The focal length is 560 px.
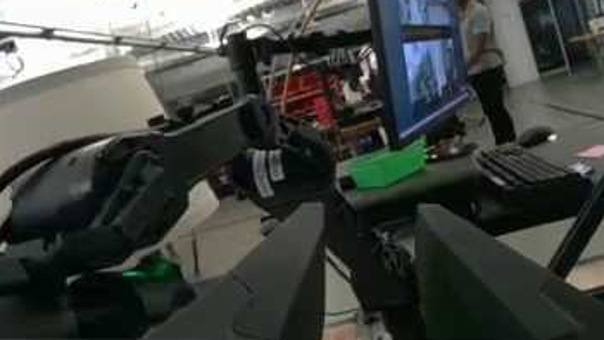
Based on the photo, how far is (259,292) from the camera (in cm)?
7.1

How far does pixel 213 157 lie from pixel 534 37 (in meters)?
5.75

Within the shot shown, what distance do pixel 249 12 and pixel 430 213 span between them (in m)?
5.67

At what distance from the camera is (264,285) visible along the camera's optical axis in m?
0.07

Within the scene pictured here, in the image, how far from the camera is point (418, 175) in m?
1.13

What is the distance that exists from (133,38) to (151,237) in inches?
208.67

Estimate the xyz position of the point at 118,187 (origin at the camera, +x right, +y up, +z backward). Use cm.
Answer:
(-8.7, -0.8, -26.8)

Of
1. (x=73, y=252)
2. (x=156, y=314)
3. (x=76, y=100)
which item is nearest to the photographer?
(x=73, y=252)

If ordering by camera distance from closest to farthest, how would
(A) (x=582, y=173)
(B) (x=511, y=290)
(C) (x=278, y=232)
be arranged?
(B) (x=511, y=290), (C) (x=278, y=232), (A) (x=582, y=173)

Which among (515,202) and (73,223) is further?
(515,202)

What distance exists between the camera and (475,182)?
1069 mm

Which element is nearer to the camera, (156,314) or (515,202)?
(156,314)

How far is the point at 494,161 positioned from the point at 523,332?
4.132 ft

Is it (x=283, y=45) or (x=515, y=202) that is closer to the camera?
(x=515, y=202)

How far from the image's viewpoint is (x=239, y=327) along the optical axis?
2.46 inches

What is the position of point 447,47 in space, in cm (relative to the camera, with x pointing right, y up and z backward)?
(35.4, 29.8, -133.0)

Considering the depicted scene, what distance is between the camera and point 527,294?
6.9 cm

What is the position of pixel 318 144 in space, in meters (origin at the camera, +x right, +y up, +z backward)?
(0.014, 0.023, -0.487)

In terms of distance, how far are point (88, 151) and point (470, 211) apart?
2.993 feet

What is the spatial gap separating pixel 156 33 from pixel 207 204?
16.833ft

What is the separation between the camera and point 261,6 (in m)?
5.51

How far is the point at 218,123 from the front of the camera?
1.260ft

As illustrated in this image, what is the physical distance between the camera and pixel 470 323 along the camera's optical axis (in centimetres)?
7.9
